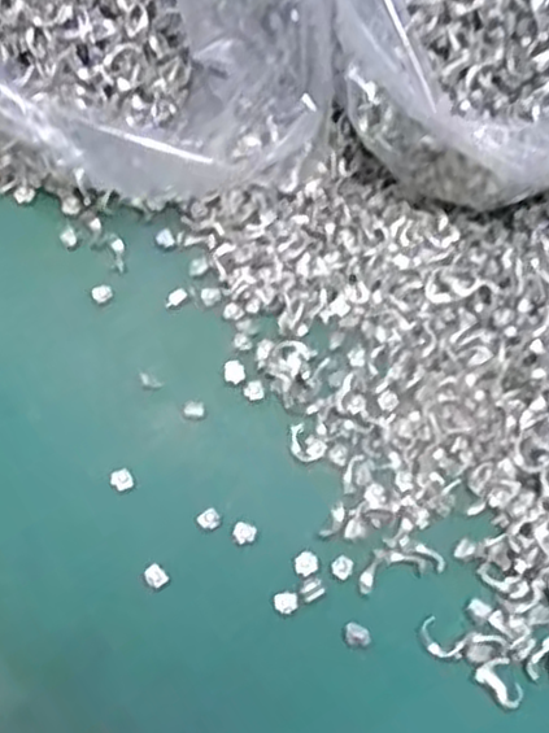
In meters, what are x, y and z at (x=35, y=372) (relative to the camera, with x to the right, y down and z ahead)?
(-0.110, 0.003, 0.430)

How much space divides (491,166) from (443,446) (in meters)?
0.126

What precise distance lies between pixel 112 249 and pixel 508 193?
18.5 cm

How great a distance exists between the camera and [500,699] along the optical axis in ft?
1.242

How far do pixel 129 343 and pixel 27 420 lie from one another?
0.060m

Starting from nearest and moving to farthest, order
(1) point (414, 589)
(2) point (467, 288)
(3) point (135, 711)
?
(3) point (135, 711)
(1) point (414, 589)
(2) point (467, 288)

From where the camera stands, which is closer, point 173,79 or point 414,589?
point 414,589

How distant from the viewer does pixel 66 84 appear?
464mm

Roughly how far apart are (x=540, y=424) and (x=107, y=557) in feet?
0.636

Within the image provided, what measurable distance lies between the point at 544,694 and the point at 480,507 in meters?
0.081

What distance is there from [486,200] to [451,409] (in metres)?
0.097

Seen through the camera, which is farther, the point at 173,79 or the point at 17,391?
the point at 173,79

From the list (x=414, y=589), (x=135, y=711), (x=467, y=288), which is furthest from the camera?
(x=467, y=288)

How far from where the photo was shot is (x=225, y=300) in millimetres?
459

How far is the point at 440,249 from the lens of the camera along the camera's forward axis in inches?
18.41

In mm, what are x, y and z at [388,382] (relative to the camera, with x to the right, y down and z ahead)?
(52, 8, 446)

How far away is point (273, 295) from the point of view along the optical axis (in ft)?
1.512

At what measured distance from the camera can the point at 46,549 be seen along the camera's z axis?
391mm

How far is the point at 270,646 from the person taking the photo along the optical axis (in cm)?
37.8

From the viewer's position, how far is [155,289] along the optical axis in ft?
1.504

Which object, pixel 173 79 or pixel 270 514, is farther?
pixel 173 79

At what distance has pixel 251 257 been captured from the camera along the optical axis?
46.8cm

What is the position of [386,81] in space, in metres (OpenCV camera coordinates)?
(0.049, -0.127, 0.448)
